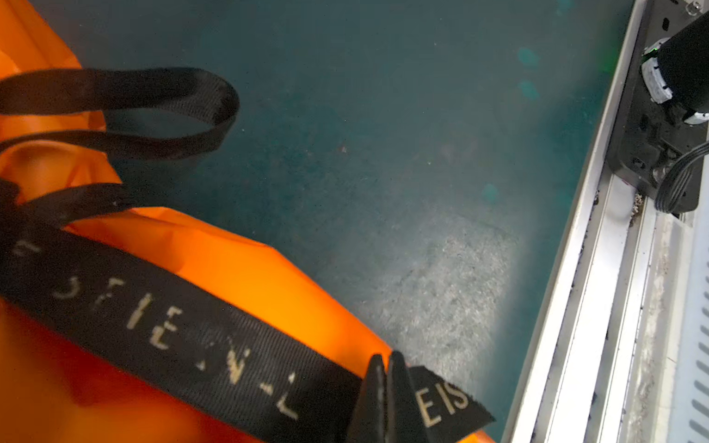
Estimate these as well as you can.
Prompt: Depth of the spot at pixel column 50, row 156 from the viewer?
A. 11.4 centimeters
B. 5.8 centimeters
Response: A. 11.4 centimeters

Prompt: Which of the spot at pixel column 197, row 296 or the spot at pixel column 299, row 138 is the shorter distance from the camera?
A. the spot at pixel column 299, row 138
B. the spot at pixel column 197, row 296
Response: B. the spot at pixel column 197, row 296

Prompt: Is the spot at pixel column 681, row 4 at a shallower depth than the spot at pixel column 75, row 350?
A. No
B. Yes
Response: A. No

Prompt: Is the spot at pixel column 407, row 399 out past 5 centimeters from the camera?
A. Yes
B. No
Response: A. Yes

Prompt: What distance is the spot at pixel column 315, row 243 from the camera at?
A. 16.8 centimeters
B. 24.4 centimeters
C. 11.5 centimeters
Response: A. 16.8 centimeters

